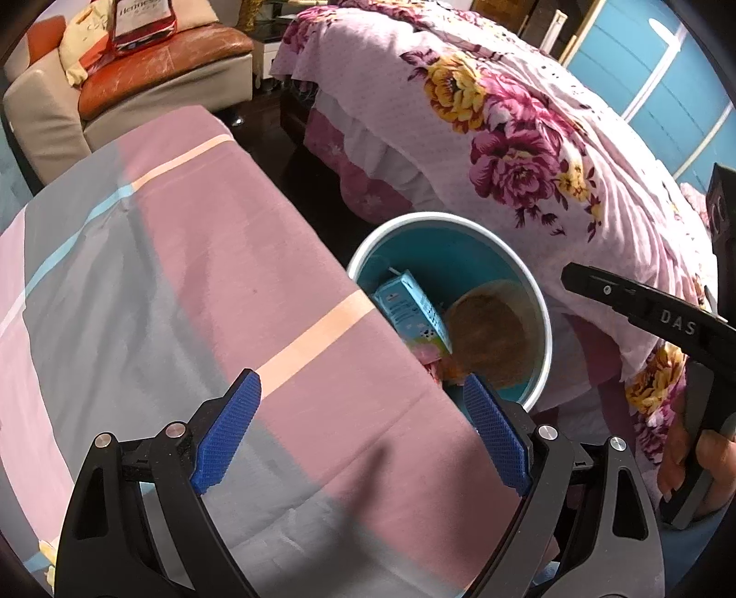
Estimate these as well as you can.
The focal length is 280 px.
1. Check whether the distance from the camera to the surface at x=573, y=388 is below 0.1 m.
no
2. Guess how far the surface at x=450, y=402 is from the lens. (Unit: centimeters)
Roughly 16.3 cm from the viewpoint.
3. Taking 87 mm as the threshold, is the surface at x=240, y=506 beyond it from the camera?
yes
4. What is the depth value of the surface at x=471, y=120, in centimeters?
Around 29.3 cm.
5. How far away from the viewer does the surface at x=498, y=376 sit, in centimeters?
It's 31.5 cm away.
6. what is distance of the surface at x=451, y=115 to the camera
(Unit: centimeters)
Its depth is about 31.0 cm.
